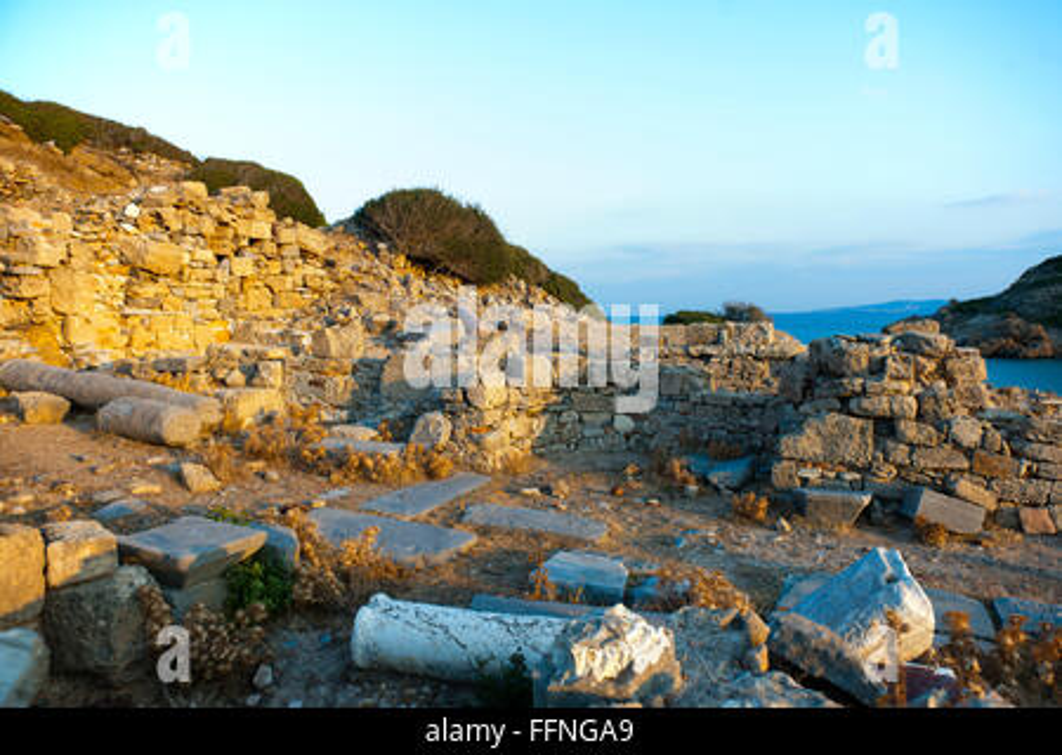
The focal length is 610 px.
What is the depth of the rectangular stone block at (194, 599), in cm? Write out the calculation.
Endpoints: (166, 601), (227, 588)
True span ~ 29.9 cm
Span in pixels = sqrt((227 - 166)**2 + (601 - 588)**2) = 62 px
Depth = focal length * true span / span in pixels = 610 * 29.9 / 62 = 294.2 cm
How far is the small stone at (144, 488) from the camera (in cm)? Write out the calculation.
Endpoints: (130, 487), (162, 487)
True span ~ 25.3 cm
Span in pixels = 162 - 130 = 32 px
Depth = focal length * true span / span in pixels = 610 * 25.3 / 32 = 482.3 cm
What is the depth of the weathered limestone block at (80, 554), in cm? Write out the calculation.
Endpoints: (45, 554), (118, 554)
True span ~ 31.8 cm
Span in pixels = 118 - 45 = 73 px
Depth = focal length * true span / span in pixels = 610 * 31.8 / 73 = 265.7 cm
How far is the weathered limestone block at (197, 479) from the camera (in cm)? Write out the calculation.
Endpoints: (181, 481), (220, 482)
True span ~ 33.0 cm
Span in pixels = sqrt((220 - 181)**2 + (482 - 481)**2) = 39 px
Depth = focal length * true span / span in pixels = 610 * 33.0 / 39 = 516.2 cm
